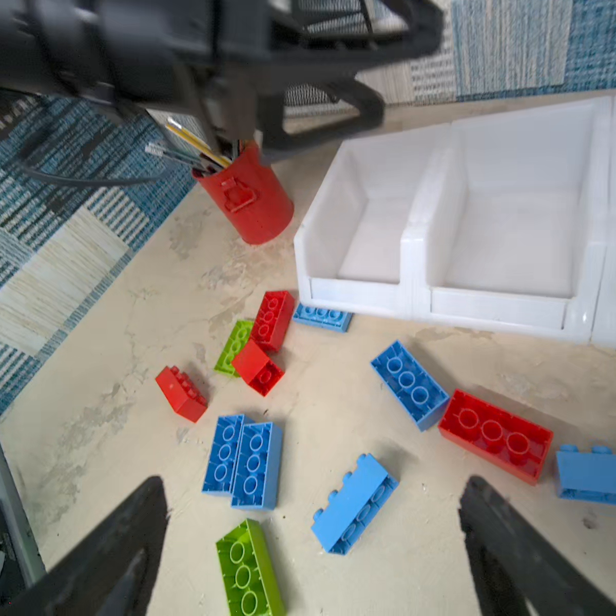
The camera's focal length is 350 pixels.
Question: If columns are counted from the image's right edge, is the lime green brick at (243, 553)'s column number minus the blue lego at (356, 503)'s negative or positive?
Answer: positive

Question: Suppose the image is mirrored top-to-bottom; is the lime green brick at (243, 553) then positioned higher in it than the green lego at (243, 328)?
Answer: yes

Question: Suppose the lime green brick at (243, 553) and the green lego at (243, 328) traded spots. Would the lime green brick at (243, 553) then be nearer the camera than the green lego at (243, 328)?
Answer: no

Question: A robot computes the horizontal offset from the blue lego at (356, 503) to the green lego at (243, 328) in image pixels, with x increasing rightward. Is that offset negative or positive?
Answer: negative

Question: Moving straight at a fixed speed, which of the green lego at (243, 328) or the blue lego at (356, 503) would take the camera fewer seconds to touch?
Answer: the blue lego

